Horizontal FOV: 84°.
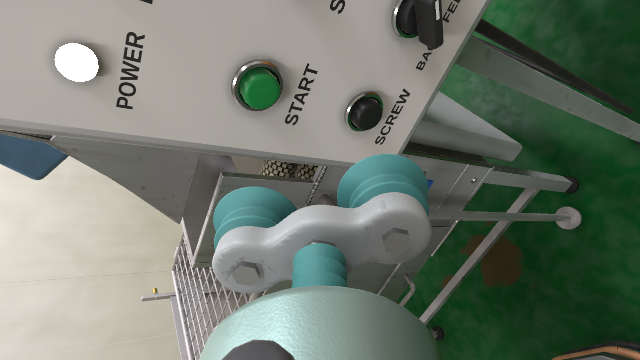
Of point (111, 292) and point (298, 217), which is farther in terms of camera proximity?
point (111, 292)

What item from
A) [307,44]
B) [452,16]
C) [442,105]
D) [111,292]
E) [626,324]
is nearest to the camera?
[307,44]

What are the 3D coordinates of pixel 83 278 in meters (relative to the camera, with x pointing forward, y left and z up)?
(2.479, 1.631, -0.679)

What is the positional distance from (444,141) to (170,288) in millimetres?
2584

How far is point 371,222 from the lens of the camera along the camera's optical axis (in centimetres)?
10.6

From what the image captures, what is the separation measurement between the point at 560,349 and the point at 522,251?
0.300m

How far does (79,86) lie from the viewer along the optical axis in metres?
0.197

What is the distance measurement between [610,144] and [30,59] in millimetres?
1282

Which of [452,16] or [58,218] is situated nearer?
[452,16]

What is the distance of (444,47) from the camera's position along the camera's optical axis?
0.294 meters

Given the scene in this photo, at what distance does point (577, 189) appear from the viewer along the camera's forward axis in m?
1.077

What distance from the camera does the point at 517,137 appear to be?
1.232 m

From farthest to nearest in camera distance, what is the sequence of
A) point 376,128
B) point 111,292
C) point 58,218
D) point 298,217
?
1. point 58,218
2. point 111,292
3. point 376,128
4. point 298,217

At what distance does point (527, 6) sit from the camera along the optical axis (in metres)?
1.236

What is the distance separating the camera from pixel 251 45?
0.735ft

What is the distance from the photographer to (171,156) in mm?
517

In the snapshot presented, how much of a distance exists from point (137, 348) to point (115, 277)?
55.6cm

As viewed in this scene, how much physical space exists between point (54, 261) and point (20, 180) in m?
0.829

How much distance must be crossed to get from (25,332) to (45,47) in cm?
267.8

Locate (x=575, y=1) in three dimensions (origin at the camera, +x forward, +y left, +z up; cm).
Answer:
(111.7, -79.4, 55.4)

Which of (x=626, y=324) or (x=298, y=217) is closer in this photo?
(x=298, y=217)

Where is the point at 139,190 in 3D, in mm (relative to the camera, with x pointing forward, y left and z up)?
(528, 265, -15)

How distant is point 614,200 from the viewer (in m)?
1.003
